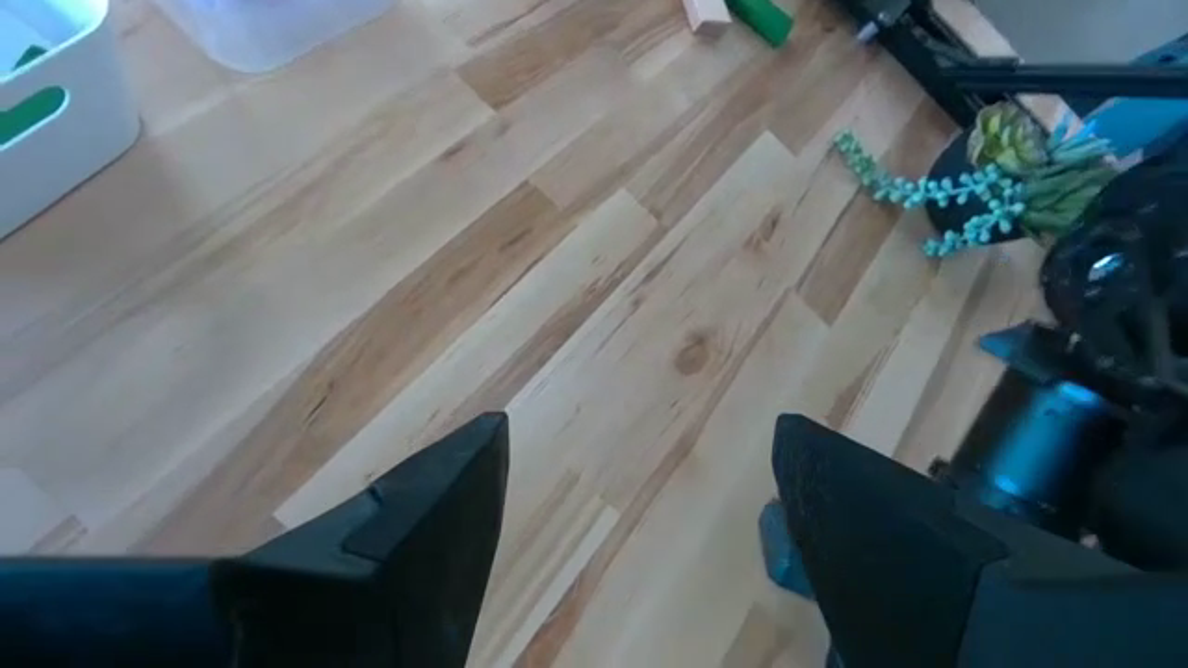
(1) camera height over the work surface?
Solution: approx. 319mm
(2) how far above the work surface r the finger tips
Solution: approx. 220mm
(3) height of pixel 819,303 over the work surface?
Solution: approx. 0mm
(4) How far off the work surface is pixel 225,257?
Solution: approx. 0mm
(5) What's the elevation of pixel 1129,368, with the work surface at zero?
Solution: approx. 193mm
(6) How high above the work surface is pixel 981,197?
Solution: approx. 57mm
